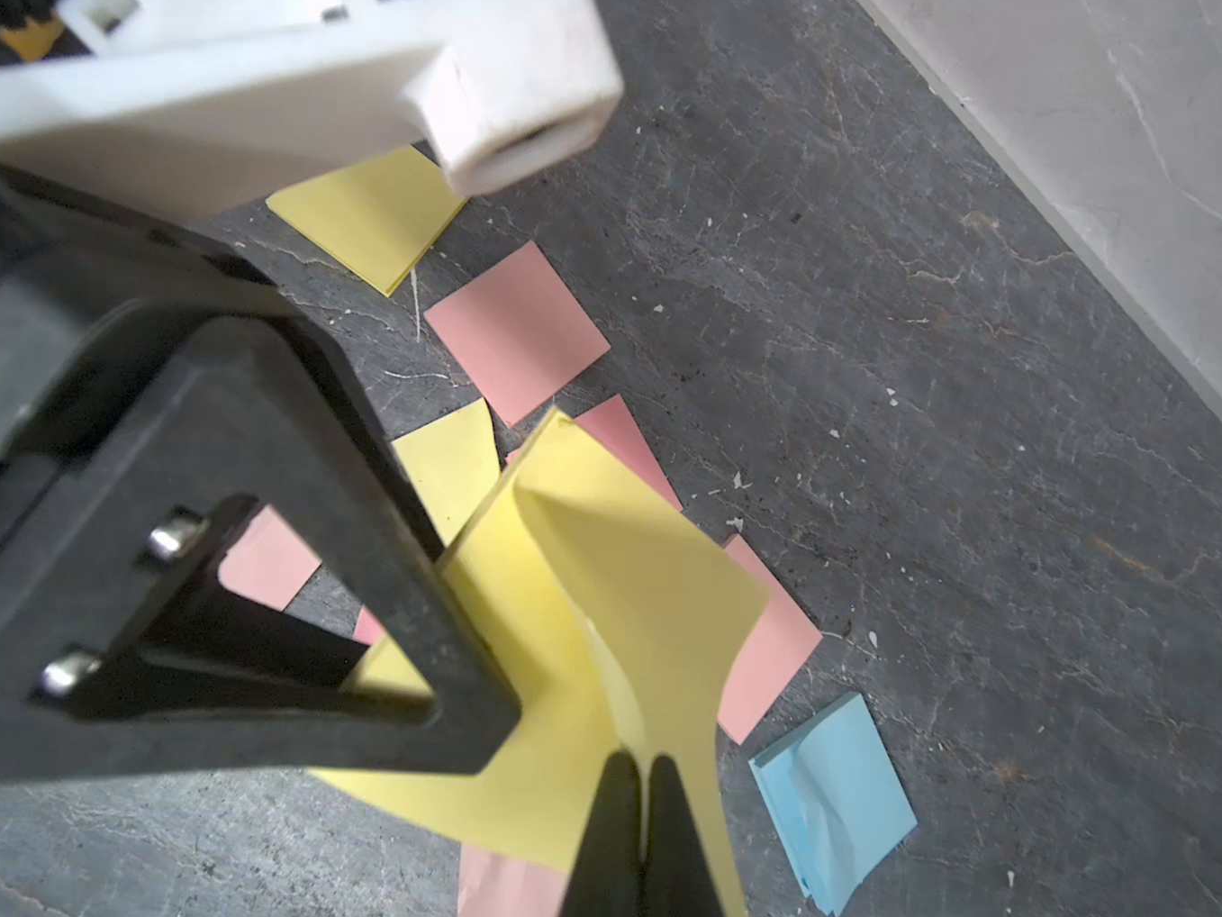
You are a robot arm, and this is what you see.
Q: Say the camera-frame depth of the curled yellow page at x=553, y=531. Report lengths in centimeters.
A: Its depth is about 11.4 cm.
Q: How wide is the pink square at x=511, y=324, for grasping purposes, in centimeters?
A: 7.3 cm wide.
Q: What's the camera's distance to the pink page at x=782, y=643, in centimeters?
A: I'd say 35.3 cm.
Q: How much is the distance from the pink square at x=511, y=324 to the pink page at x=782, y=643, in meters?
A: 0.232 m
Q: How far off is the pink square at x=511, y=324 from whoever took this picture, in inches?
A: Approximately 13.6 in.
